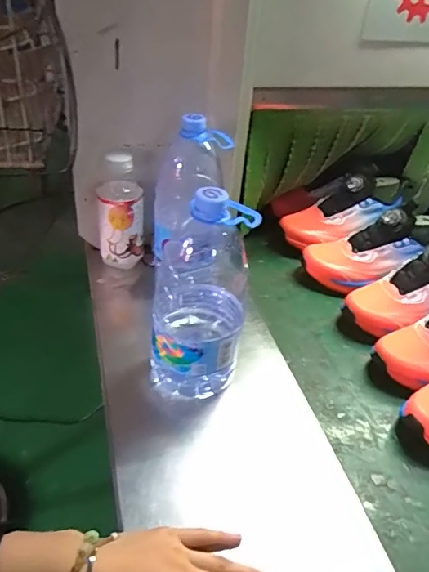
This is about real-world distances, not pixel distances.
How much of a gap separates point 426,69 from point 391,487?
0.629 meters

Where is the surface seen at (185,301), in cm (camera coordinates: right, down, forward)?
(-3.3, 1.9, 56.3)

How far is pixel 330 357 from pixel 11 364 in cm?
127.0

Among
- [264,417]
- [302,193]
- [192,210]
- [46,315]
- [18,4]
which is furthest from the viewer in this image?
[18,4]

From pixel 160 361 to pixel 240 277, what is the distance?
5.27 inches

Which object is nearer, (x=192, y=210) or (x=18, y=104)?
(x=192, y=210)

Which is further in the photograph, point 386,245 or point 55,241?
point 55,241

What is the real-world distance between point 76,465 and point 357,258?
0.862 meters

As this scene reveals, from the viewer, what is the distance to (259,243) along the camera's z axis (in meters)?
0.936

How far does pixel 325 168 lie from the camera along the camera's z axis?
2.935ft

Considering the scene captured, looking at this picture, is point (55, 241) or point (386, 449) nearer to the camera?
point (386, 449)

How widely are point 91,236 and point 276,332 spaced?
1.098 feet

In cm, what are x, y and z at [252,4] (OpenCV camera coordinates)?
(4.9, -35.8, 62.0)

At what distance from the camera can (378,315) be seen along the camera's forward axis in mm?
724

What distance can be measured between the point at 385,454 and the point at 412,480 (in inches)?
1.52

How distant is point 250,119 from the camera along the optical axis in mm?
739

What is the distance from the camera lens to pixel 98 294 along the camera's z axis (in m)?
0.742

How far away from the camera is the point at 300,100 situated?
2.469ft

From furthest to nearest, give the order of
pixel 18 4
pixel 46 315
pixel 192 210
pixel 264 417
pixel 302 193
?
pixel 18 4 > pixel 46 315 > pixel 302 193 > pixel 264 417 > pixel 192 210

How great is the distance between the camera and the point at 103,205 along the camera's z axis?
0.694 meters

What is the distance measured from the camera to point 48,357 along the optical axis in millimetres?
1643

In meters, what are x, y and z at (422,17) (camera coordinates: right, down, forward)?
(0.302, -0.391, 0.715)

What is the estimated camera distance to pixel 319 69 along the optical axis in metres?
0.728
